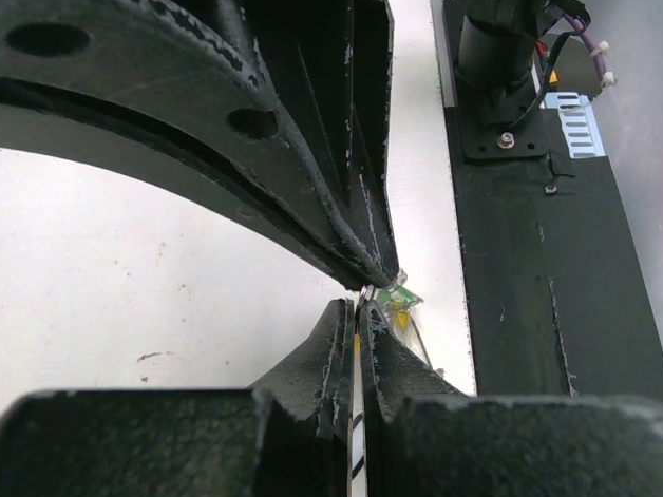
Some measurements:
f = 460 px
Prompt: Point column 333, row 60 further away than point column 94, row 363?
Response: no

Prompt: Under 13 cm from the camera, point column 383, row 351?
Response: yes

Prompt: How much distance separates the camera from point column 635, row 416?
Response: 3.1 cm

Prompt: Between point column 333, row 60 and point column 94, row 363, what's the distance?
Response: 31.9 cm

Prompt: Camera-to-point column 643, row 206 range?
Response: 34.0 cm

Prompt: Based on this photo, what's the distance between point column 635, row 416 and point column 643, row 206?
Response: 38.3 cm

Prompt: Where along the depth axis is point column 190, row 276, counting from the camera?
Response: 36.3 cm

